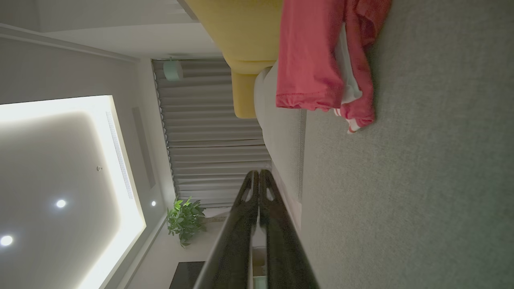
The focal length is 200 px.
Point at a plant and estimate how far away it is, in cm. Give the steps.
Position in the image: (184, 219)
Opposite edges: (168, 233), (201, 207)
Size in pixels = sqrt((201 - 168)^2 + (233 - 207)^2) = 42 px
Real size ≈ 71.1 cm
Distance from the camera = focal length * real size / size in pixels = 200 * 71.1 / 42 = 338.6 cm
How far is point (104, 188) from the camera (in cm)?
247.7
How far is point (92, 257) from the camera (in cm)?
224.5
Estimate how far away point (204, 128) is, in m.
3.70
